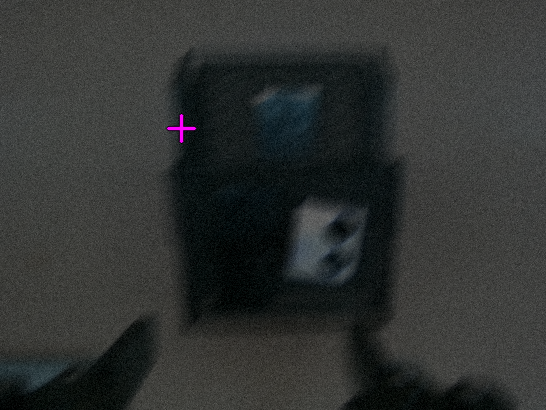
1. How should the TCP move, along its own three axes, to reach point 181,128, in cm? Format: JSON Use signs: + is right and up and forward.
{"right_cm": -9.8, "up_cm": 12.5, "forward_cm": 24.3}
